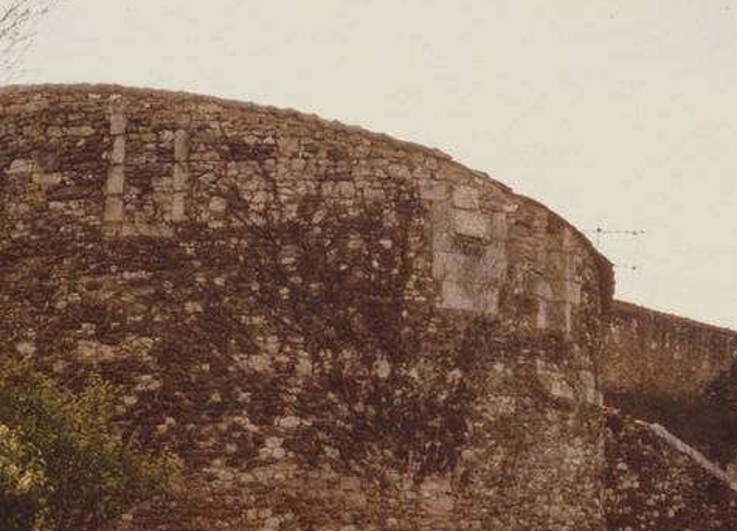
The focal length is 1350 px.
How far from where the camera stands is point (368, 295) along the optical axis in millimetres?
12647

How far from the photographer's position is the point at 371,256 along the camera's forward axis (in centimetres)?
1272

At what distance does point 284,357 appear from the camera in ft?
40.1

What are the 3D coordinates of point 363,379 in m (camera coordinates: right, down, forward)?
(-0.04, 1.06, 12.51)

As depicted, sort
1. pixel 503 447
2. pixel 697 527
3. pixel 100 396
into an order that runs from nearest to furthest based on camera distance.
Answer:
pixel 100 396, pixel 503 447, pixel 697 527

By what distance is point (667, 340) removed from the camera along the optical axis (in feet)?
79.4

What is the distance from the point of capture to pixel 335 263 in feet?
41.2

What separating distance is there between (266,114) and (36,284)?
2.60m

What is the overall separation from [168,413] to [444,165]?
3675 mm

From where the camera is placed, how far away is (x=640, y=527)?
16.5 m

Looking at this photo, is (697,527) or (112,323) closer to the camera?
(112,323)

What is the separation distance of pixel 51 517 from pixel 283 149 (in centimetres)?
416

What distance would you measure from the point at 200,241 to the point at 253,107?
1.39 meters

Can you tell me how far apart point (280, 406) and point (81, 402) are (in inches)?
74.1

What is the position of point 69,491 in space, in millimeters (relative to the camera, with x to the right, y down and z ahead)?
(-2244, 1699, 10198)

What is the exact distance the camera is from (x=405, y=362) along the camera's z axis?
12.7 meters

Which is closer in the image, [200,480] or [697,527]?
[200,480]

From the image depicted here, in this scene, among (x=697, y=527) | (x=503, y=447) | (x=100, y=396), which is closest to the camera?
(x=100, y=396)

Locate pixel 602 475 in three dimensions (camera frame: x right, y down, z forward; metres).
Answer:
(2.58, 2.32, 14.63)

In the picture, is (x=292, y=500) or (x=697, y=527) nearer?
(x=292, y=500)

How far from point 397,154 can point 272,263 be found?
5.64 feet

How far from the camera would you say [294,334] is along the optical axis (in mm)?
12295

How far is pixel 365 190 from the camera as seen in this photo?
42.1ft
